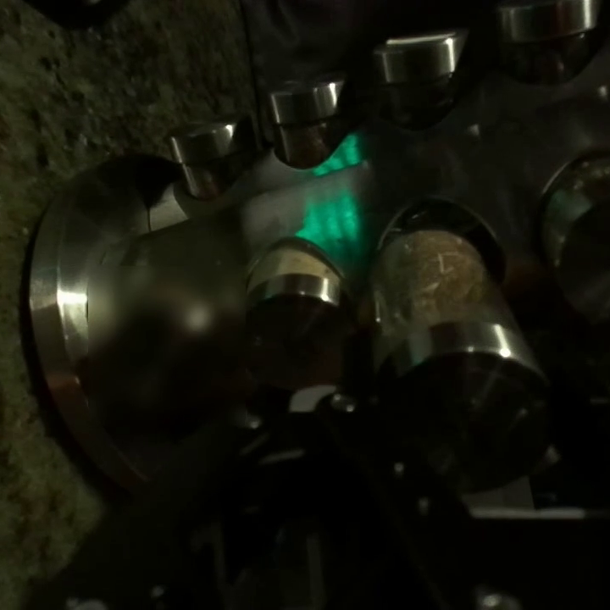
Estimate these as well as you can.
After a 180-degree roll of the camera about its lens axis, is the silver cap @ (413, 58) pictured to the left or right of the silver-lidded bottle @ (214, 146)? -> left
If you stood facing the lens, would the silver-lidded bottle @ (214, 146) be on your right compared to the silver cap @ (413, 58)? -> yes
